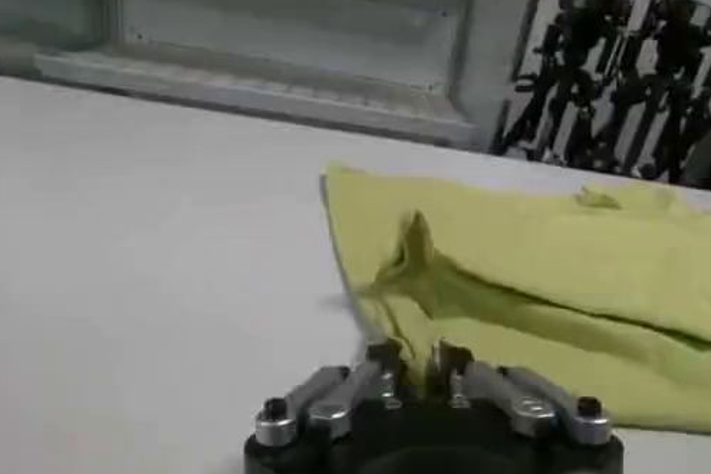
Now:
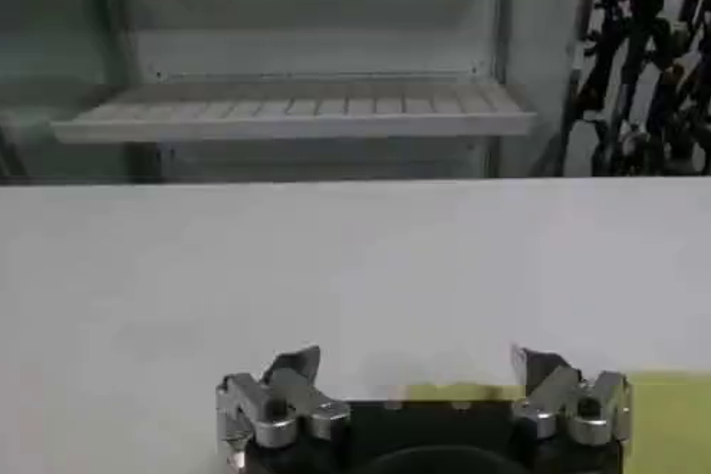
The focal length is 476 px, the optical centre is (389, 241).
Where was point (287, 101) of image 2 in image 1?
[261, 80]
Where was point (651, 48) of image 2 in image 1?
[575, 91]
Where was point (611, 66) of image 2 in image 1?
[544, 102]
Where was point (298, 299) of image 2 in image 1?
[276, 181]
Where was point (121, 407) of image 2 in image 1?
[152, 208]
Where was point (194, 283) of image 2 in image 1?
[198, 161]
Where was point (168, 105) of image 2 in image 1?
[149, 63]
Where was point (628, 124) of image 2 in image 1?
[551, 152]
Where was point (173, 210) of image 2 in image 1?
[175, 120]
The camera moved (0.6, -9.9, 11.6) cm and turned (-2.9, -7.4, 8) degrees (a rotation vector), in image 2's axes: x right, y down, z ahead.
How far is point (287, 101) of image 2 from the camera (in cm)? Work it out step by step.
Match in image 1: (261, 80)
Lens distortion: small
Without the rotation = (261, 80) rotated by (2.9, 7.4, -8) degrees = (301, 73)
Shift in y = 73 − 101 = -28 px
Pixels from centre = 73 − 241 = -168 px
Depth = (focal length × move down − pixels from centre × move ahead) ÷ shift = (476 × (-9.9) − (-168) × 11.6) ÷ (-28) = (-4712.4 − (-1948.8)) ÷ (-28) = -2763.6 ÷ (-28) = 98.7 cm
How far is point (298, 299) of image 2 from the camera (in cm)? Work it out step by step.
Match in image 1: (276, 181)
Lens distortion: small
Without the rotation = (276, 181) rotated by (2.9, 7.4, -8) degrees = (330, 170)
Shift in y = 170 − 299 = -129 px
Pixels from centre = 170 − 241 = -71 px
Depth = (focal length × move down − pixels from centre × move ahead) ÷ shift = (476 × (-9.9) − (-71) × 11.6) ÷ (-129) = (-4712.4 − (-823.6)) ÷ (-129) = -3888.8 ÷ (-129) = 30.1 cm
